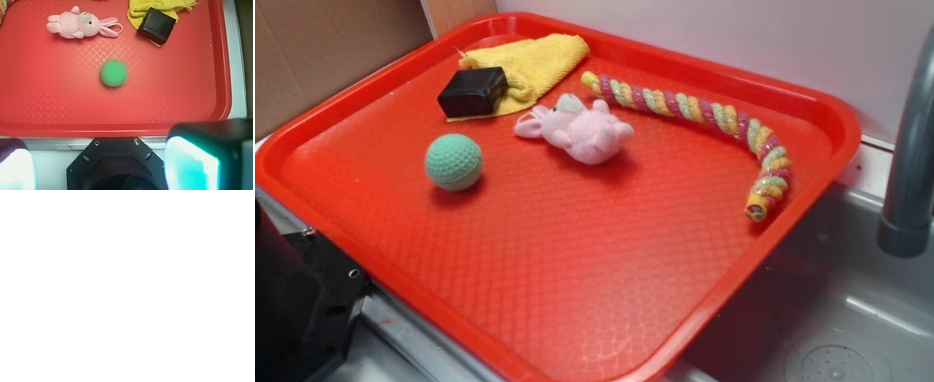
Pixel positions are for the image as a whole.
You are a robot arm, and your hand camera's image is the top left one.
For the ball at (115, 72), the width is 0.039 m.
The box at (157, 25) measures 0.046 m across.
